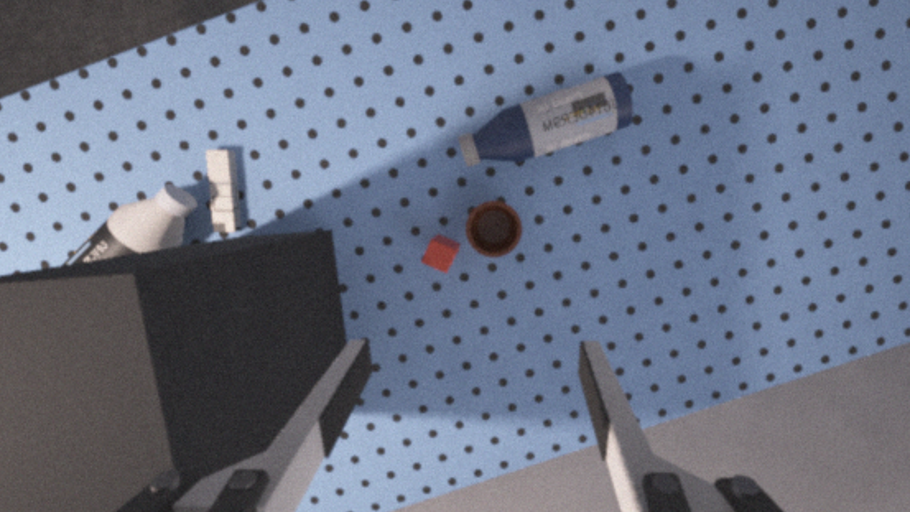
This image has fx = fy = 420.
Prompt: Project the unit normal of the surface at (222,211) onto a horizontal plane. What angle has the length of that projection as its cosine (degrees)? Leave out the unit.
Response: 90

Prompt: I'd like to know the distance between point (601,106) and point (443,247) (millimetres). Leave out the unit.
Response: 191

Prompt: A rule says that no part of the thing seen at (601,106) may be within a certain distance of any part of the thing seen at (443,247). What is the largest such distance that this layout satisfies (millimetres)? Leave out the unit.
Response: 75

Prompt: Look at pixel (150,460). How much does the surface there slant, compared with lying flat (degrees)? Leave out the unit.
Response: 0

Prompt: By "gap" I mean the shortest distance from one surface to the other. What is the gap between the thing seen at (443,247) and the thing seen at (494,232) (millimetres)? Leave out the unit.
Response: 12

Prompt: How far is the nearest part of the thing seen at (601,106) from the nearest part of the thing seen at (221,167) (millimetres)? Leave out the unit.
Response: 229

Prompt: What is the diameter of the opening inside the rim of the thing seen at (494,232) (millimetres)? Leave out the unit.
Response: 46

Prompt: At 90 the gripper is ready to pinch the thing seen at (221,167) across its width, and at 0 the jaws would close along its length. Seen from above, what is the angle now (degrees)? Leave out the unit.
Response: 90

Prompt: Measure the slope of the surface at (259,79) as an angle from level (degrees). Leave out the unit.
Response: 0

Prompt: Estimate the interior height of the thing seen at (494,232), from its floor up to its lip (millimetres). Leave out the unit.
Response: 36

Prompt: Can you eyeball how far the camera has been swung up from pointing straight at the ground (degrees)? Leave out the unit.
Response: 10

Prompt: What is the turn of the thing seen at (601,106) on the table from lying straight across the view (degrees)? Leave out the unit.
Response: 19

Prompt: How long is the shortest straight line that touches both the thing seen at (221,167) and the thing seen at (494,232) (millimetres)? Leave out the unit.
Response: 236

